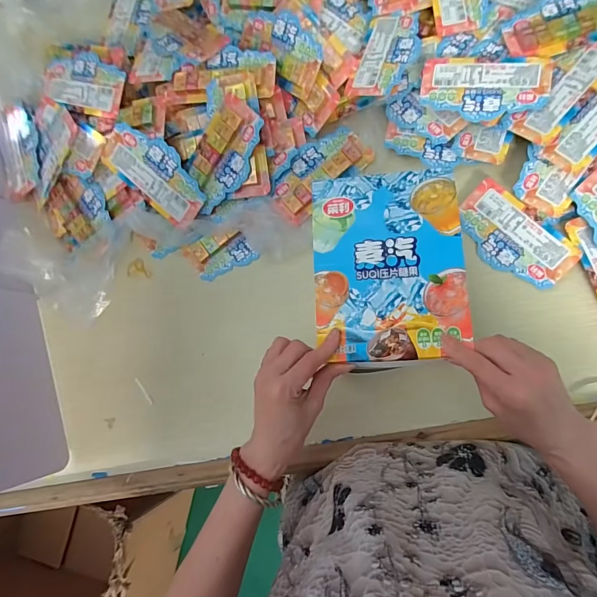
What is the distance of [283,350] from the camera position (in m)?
0.351

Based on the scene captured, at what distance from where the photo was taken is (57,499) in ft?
1.630

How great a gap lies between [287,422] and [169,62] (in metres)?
0.485

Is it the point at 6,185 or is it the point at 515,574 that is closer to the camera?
the point at 515,574

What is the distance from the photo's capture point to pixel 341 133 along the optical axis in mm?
495

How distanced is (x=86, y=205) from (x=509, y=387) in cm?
56.4

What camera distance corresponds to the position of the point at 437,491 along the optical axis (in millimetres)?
305

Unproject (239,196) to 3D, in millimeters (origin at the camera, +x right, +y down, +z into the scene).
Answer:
(-73, -133, 498)

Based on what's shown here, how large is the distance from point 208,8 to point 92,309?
1.506ft

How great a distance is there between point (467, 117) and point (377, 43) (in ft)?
0.517

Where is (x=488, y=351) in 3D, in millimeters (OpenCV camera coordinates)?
(170, 47, 307)

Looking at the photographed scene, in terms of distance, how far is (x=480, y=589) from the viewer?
20.0 centimetres

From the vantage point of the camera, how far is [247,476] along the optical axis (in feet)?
1.118

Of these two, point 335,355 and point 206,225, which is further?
point 206,225

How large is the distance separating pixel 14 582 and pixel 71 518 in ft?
0.689

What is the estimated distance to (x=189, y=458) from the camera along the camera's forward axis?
48.7 cm

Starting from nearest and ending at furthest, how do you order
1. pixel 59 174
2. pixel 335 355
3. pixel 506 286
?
pixel 335 355, pixel 506 286, pixel 59 174

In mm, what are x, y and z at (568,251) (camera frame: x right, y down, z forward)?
(321, -55, 402)

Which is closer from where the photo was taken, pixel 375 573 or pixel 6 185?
pixel 375 573

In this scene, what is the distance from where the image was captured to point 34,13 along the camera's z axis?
0.583 metres

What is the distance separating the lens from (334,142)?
0.494 meters

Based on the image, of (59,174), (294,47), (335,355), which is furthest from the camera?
(59,174)

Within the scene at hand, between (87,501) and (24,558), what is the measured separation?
0.981m
